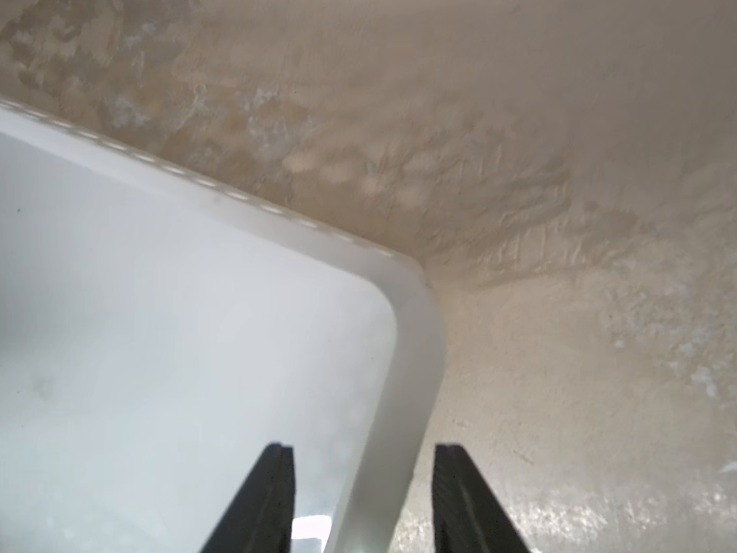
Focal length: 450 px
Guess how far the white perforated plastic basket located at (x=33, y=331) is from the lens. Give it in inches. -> 8.9
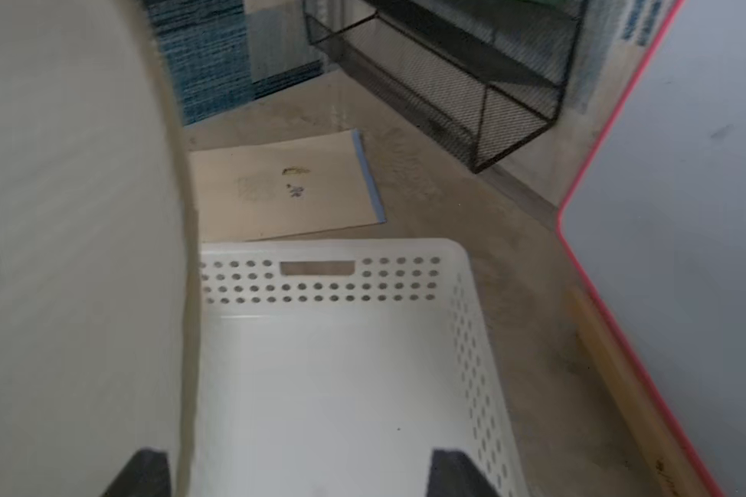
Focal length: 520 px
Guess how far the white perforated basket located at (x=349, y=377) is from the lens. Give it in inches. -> 18.0
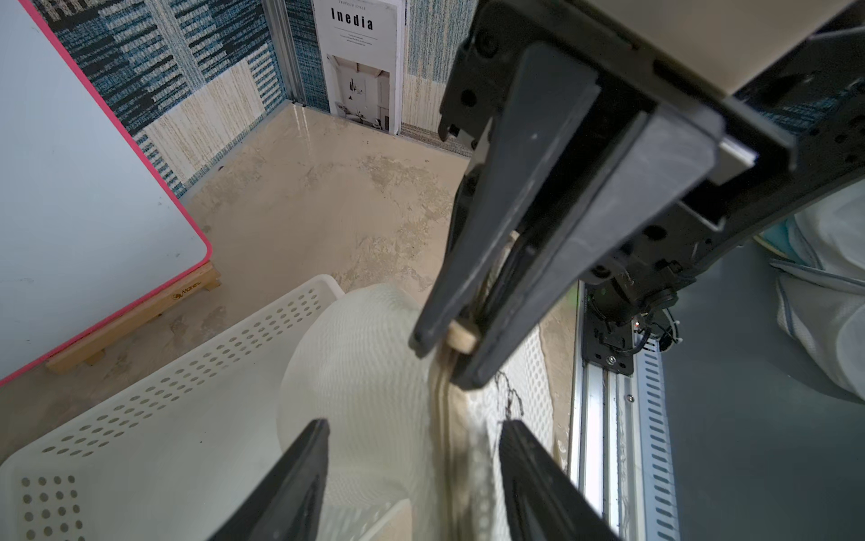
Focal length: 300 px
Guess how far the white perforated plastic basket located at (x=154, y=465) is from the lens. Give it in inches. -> 13.4
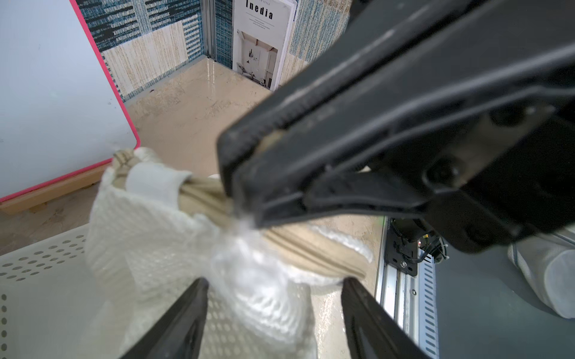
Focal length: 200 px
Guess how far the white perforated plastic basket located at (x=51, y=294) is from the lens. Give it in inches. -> 11.4
